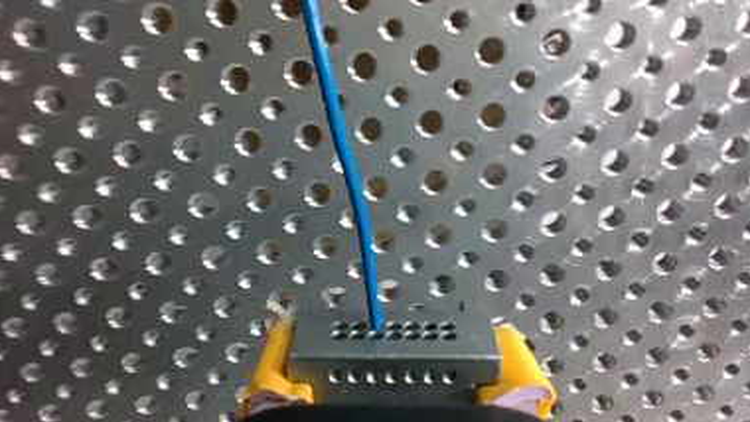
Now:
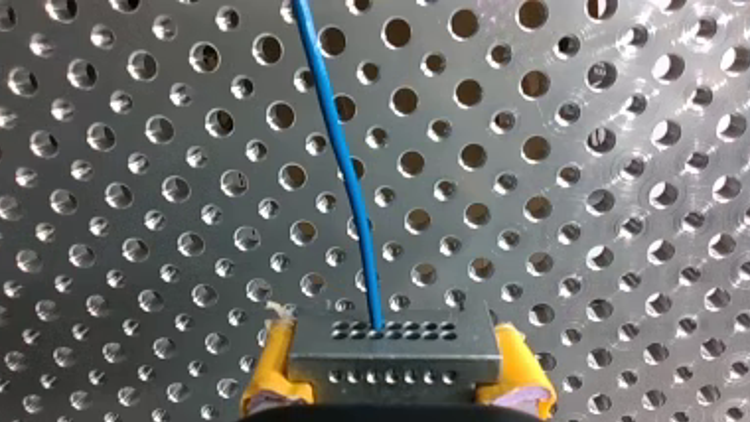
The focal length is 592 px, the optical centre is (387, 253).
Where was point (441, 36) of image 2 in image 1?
out of view
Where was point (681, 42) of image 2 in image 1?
out of view
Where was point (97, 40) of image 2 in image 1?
out of view
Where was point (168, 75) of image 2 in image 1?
out of view
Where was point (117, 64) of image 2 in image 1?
out of view
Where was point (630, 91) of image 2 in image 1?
out of view
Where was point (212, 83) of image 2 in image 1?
out of view
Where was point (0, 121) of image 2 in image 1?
out of view
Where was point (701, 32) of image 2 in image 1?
out of view
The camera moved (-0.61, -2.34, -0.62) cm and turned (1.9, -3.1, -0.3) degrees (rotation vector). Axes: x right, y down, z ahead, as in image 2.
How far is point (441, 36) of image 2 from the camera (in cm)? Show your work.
In image 1: out of view, so can't triangulate
Estimated depth: about 18.0 cm
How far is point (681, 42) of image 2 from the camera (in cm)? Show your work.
In image 1: out of view, so can't triangulate
Estimated depth: about 17.8 cm
